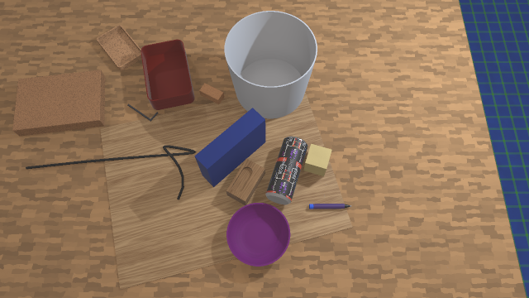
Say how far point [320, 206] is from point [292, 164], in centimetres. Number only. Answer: 10.3
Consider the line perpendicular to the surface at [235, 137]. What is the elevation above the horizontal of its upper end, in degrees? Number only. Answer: 89
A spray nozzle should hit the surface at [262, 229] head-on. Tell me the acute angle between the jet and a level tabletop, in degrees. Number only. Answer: 90
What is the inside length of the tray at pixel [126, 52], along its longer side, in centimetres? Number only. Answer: 10.3
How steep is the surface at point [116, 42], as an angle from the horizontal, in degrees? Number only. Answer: 0
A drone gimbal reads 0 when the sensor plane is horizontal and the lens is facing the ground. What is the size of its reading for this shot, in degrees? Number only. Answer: 23
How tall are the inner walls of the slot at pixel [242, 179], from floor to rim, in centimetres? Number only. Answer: 0.6
